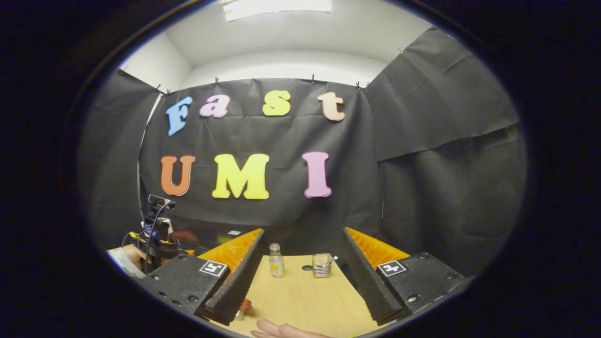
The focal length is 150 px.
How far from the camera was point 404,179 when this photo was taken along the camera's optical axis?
2.336 ft

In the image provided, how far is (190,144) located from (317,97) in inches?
40.20

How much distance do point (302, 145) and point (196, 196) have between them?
31.55 inches

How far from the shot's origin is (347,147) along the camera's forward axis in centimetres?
99.0

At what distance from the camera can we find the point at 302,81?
3.491ft

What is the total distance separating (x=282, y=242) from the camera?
2.703 ft

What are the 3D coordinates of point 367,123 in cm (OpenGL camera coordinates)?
(49.6, 41.3, -101.2)

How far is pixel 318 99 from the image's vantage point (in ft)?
3.414

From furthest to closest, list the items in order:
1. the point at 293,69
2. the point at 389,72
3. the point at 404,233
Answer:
the point at 293,69, the point at 389,72, the point at 404,233

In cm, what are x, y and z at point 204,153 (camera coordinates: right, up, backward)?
(-65.5, 14.2, -85.7)

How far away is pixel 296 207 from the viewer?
876 millimetres

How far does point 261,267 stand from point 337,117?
3.825 feet

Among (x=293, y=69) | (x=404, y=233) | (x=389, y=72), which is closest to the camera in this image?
(x=404, y=233)

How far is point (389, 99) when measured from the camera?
79.3 centimetres

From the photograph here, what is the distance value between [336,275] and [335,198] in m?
0.529

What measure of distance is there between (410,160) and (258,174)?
2.899 feet

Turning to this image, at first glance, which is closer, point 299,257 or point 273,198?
point 299,257

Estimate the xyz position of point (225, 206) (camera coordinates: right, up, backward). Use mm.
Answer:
(-469, -242, -821)

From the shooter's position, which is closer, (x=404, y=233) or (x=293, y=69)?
(x=404, y=233)

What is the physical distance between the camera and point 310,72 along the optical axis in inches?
45.34

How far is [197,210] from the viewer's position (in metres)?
0.781

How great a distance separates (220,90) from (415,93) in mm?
1374

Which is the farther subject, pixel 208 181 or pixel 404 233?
pixel 208 181
